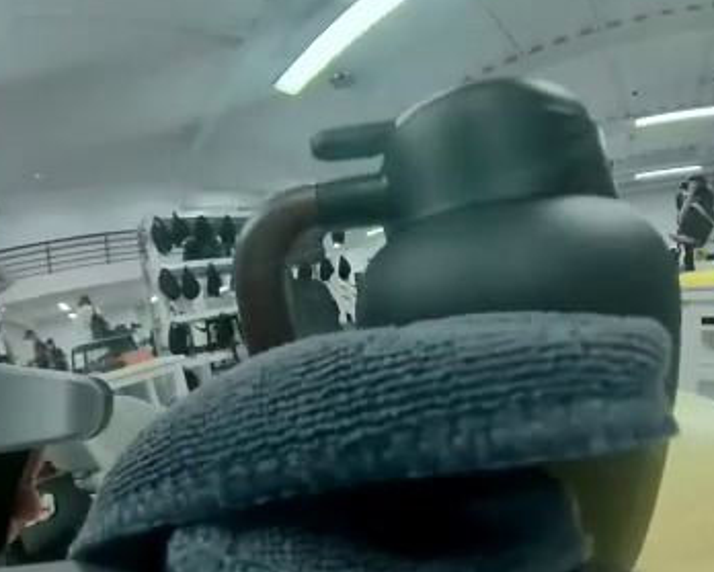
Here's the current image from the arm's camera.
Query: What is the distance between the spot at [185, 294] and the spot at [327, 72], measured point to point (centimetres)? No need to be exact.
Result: Roughly 227 centimetres in a straight line.
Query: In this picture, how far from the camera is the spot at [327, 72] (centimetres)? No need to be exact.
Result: The depth is 263 centimetres.
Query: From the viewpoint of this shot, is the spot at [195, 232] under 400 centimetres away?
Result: Yes.
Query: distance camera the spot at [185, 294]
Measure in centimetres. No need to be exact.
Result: About 235 centimetres.
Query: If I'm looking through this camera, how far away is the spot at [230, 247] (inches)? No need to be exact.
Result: That's 110 inches.
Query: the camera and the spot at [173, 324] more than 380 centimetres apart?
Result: No.
